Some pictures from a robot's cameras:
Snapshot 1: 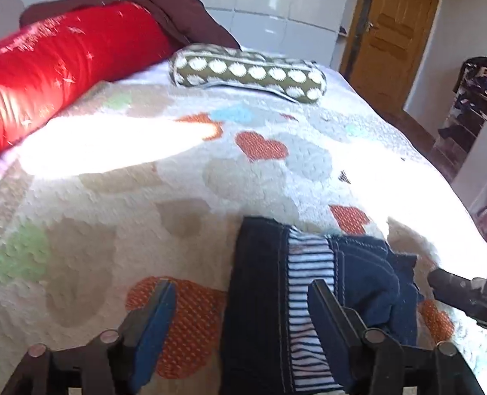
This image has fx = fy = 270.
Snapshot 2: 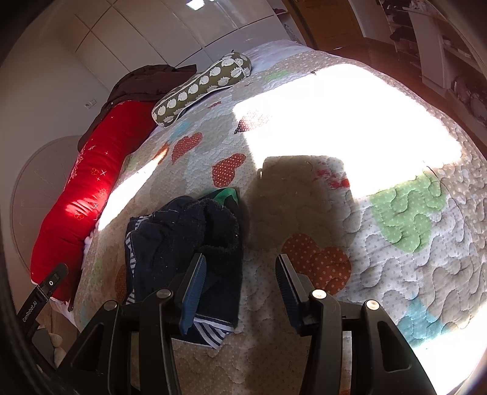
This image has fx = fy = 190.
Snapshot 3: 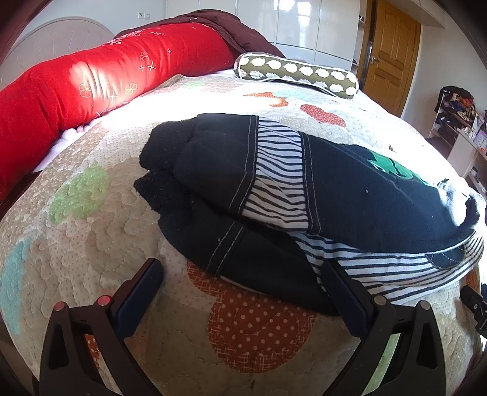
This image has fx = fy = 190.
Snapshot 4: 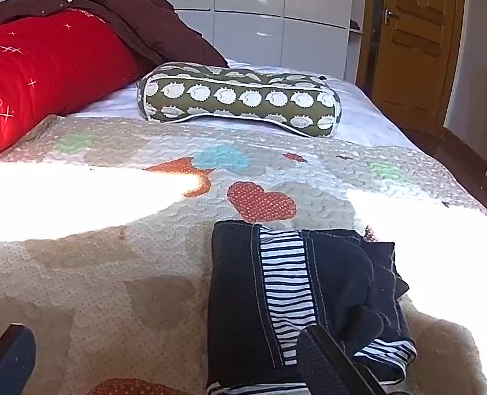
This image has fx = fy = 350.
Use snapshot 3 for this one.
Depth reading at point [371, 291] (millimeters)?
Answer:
83
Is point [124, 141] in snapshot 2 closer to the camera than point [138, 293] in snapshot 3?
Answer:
no
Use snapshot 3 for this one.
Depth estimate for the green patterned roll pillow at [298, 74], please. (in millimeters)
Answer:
459
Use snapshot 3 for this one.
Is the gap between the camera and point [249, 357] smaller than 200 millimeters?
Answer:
yes
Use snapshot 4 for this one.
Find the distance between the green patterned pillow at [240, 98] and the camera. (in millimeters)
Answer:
670
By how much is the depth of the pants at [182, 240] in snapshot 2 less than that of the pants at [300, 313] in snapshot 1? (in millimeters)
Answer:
35
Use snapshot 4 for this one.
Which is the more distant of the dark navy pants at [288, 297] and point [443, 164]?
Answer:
point [443, 164]
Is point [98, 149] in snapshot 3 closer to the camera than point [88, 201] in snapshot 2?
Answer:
yes
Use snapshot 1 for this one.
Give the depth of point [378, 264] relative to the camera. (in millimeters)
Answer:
193
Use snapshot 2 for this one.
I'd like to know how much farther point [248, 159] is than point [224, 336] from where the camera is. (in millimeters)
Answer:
113
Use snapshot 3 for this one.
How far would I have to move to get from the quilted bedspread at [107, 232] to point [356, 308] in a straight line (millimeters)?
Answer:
165
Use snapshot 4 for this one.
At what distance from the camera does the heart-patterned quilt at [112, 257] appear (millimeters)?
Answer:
325
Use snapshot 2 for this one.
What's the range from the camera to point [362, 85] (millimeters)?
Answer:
194
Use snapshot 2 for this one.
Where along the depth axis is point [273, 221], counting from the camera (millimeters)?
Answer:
171
